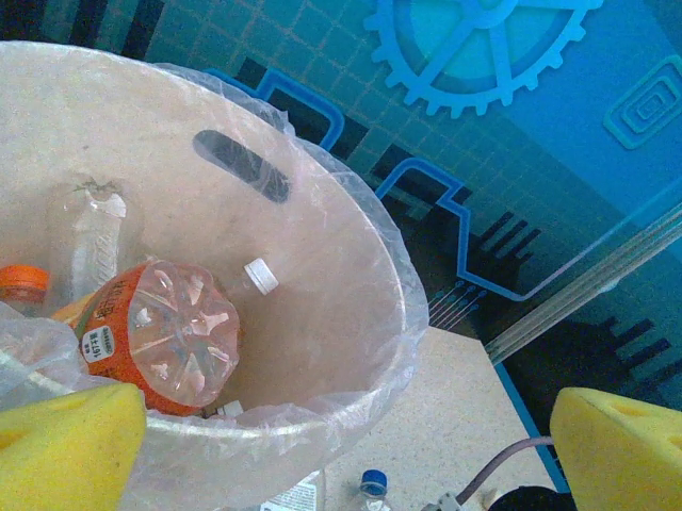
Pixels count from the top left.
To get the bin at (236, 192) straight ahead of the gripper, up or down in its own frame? down
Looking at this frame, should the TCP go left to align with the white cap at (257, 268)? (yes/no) yes
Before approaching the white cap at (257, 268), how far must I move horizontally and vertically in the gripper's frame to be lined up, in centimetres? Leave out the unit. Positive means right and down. -7.7, 9.8
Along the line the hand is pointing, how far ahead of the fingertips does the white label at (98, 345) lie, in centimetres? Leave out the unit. 6.8
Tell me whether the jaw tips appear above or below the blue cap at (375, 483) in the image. above
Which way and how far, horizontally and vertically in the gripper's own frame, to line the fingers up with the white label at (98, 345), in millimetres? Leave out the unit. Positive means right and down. -105, 40
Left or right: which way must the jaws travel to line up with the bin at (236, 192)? left
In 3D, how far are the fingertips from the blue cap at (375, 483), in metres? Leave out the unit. 0.450
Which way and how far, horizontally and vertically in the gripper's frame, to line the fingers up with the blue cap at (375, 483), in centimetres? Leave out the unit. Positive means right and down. 3.4, 38.0
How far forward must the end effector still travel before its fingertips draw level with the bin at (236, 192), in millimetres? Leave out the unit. 271
